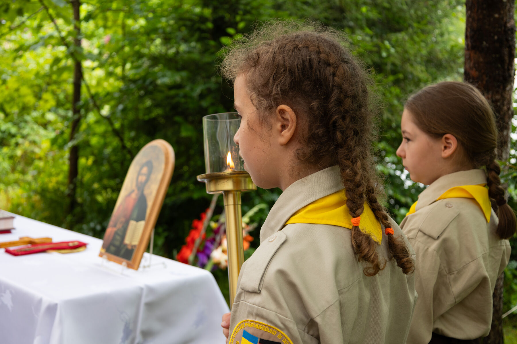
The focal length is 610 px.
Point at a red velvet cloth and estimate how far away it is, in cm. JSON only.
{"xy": [44, 247], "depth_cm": 179.3}
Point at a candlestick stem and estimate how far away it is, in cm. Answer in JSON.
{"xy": [233, 238], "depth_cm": 112.7}
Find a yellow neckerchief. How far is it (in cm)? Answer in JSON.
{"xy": [337, 215], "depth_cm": 94.7}
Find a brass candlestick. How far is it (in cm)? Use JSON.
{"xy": [227, 183], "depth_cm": 113.6}
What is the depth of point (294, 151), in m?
0.992
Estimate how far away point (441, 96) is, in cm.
145.3
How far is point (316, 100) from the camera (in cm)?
96.9
